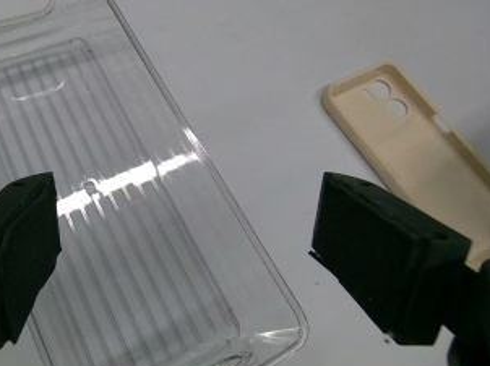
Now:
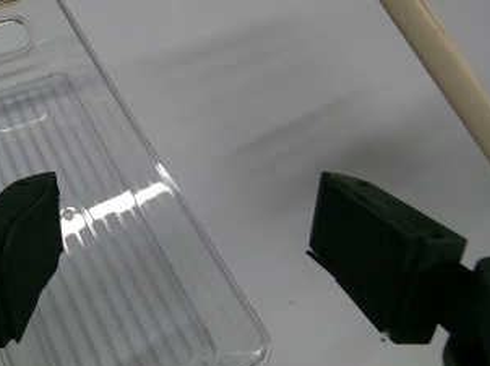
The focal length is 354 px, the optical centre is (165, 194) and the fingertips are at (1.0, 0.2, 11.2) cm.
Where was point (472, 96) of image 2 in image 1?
out of view
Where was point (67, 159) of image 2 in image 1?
[87, 128]
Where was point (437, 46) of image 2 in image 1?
out of view
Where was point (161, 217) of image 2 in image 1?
[184, 190]
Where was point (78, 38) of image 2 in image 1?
[106, 0]
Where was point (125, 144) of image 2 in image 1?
[148, 114]
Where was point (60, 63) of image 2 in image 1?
[81, 28]
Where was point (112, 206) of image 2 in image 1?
[133, 177]
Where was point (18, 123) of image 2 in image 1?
[37, 91]
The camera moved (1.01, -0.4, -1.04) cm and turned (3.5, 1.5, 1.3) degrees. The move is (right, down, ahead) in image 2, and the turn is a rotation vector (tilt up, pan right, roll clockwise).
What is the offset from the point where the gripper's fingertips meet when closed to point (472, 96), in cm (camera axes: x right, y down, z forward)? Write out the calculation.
Match in image 1: out of view, so can't triangulate
Depth ≈ 14.6 cm
Right of the camera ≈ 12.9 cm
Down from the camera ≈ -4.1 cm
From the fingertips = (right, down, depth) − fingertips = (12.9, -4.1, 14.6) − (1.0, 0.2, 11.2) = (11.9, -4.3, 3.4) cm
Would the fingertips close on that exact spot? no
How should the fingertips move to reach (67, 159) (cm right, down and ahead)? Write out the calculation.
Match in image 1: (87, 128)
Lens distortion: small
With the camera's turn undone = (87, 128) rotated by (-3.5, -1.5, -1.3) degrees = (77, 152)
Parallax in x = 77 − 67 = 10 px
Pixels from centre = 77 − 165 = -88 px
Depth = (focal length × move right − pixels from centre × move ahead) / parallax = (354 × 1.01 − (-88) × (-1.04)) / 10 = (357.54 − 91.52) / 10 = 266.02 / 10 = 26.6 cm
Right of the camera = (x − centre x) × depth / focal length = (67 − 165) × 26.6 / 354 = -7.4 cm
Down from the camera = (y − centre y) × depth / focal length = (159 − 194) × 26.6 / 354 = -2.6 cm
From the fingertips = (right, down, depth) − fingertips = (-7.4, -2.6, 26.6) − (1.0, 0.2, 11.2) = (-8.4, -2.8, 15.4) cm
Would the fingertips close on that exact spot? no
